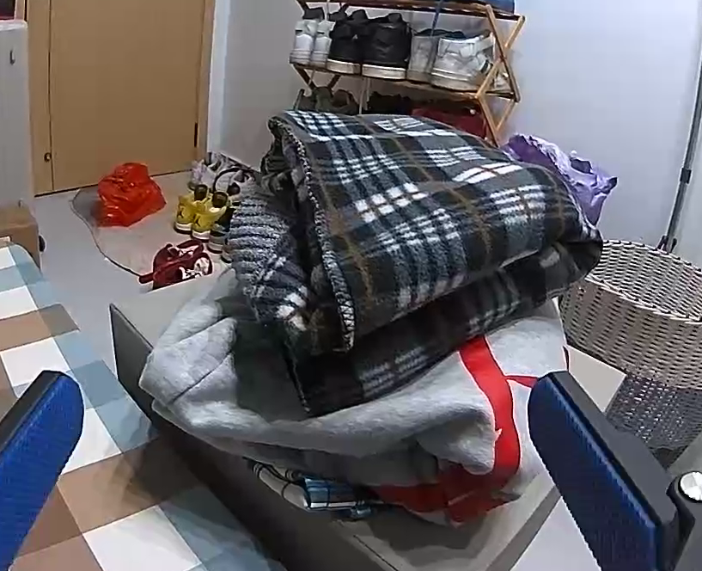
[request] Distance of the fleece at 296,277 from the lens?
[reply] about 22 centimeters
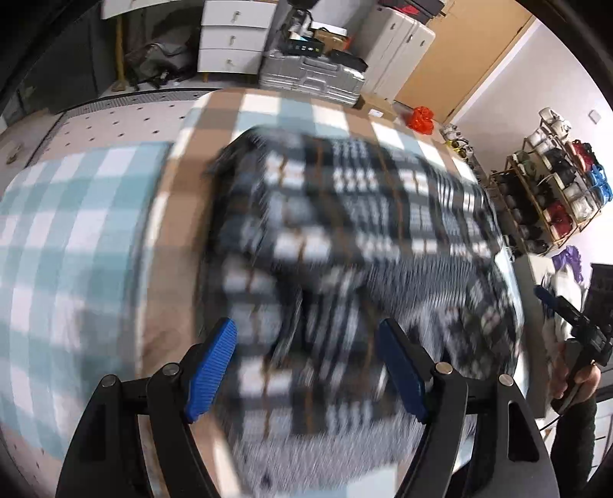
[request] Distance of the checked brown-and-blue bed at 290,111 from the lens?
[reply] about 28 centimeters
